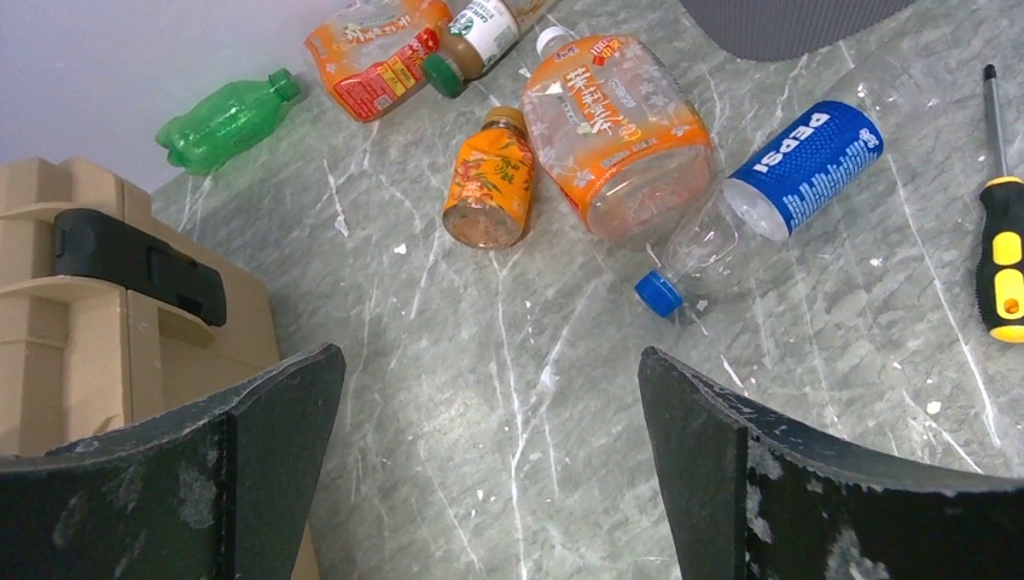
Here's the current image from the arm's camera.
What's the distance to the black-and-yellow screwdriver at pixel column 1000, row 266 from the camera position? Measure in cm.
approx. 29.2 centimetres
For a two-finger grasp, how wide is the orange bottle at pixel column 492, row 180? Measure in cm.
approx. 6.0 centimetres
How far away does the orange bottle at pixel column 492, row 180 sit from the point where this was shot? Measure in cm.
approx. 39.0 centimetres
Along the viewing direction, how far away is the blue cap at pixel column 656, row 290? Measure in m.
approx. 0.344 metres
